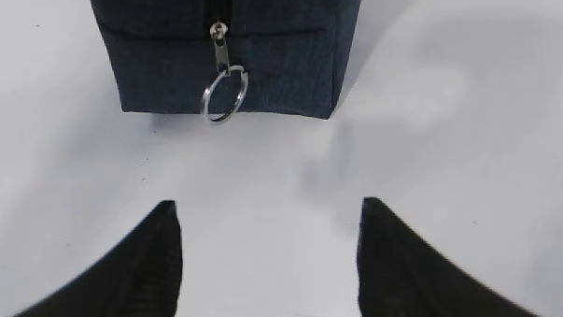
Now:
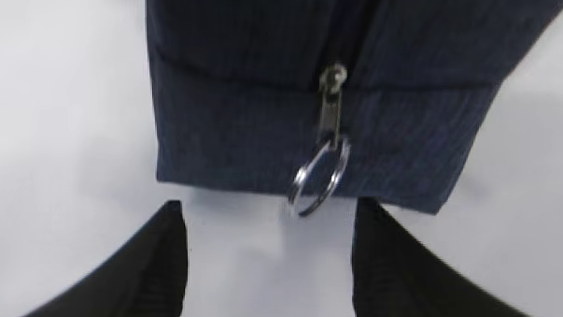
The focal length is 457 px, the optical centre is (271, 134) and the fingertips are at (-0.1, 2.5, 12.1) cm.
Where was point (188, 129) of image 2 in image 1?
[135, 73]
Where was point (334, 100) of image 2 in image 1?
[221, 43]
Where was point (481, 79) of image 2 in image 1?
[315, 26]
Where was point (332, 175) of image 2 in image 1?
[238, 94]
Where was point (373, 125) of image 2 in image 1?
[256, 59]
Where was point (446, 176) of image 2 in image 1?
[322, 90]
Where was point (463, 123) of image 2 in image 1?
[315, 54]
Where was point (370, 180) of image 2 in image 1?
[270, 97]
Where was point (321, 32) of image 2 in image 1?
[203, 3]
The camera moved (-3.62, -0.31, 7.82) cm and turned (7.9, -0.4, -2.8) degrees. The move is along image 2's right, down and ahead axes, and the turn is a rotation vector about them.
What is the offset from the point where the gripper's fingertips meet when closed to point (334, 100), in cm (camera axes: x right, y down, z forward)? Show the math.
Same point in image 1: (221, 43)
Lens distortion: small
With the camera's turn undone = (221, 43) rotated by (-7.9, 0.4, 2.8) degrees = (228, 105)
Shift in x = 228 − 334 = -106 px
Pixels from centre = 228 − 271 = -43 px
Depth = (focal length × move right − pixels from centre × move ahead) / shift = (457 × (-3.62) − (-43) × 7.82) / (-106) = (-1654.34 − (-336.26)) / (-106) = -1318.08 / (-106) = 12.4 cm
Right of the camera = (x − centre x) × depth / focal length = (334 − 271) × 12.4 / 457 = 1.7 cm
Down from the camera = (y − centre y) × depth / focal length = (100 − 134) × 12.4 / 457 = -0.9 cm
Offset = (right, down, depth) − fingertips = (1.7, -0.9, 12.4) − (-0.1, 2.5, 12.1) = (1.8, -3.4, 0.3) cm
Between the fingers? no
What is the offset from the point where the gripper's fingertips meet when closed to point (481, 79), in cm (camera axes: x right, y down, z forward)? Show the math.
Same point in image 1: (315, 26)
Lens distortion: small
With the camera's turn undone = (315, 26) rotated by (-7.9, 0.4, 2.8) degrees = (321, 93)
Shift in x = 321 − 481 = -160 px
Pixels from centre = 321 − 271 = 50 px
Depth = (focal length × move right − pixels from centre × move ahead) / shift = (457 × (-3.62) − 50 × 7.82) / (-160) = (-1654.34 − 391) / (-160) = -2045.34 / (-160) = 12.8 cm
Right of the camera = (x − centre x) × depth / focal length = (481 − 271) × 12.8 / 457 = 5.9 cm
Down from the camera = (y − centre y) × depth / focal length = (79 − 134) × 12.8 / 457 = -1.5 cm
Offset = (right, down, depth) − fingertips = (5.9, -1.5, 12.8) − (-0.1, 2.5, 12.1) = (6.0, -4.0, 0.7) cm
Between the fingers? no
